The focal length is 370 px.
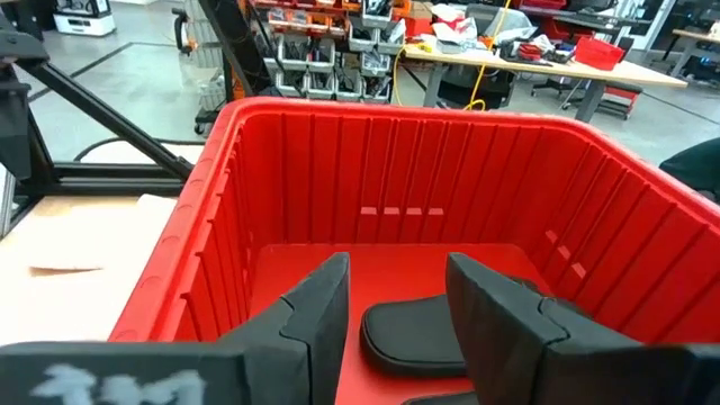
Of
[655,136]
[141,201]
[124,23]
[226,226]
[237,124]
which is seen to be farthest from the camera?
[124,23]

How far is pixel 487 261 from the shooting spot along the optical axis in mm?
509

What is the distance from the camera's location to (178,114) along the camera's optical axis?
2815 mm

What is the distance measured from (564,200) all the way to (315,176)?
12.35 inches

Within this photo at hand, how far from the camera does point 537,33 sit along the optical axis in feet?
7.812

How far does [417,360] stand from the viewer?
341mm

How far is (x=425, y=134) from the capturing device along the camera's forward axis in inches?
16.98

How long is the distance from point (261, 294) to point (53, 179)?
38.8cm

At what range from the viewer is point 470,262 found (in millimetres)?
95

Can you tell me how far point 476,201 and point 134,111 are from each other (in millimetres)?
3053

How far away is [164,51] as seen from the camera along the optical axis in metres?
4.129

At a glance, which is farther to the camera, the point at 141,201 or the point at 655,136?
the point at 655,136

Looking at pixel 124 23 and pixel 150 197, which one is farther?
pixel 124 23

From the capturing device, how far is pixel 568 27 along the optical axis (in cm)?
366.2

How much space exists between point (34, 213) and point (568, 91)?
455.8cm

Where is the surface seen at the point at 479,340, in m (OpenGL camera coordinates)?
(0.026, -0.030, -0.081)

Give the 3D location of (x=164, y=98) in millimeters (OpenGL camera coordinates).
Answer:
(-1654, 889, -3032)
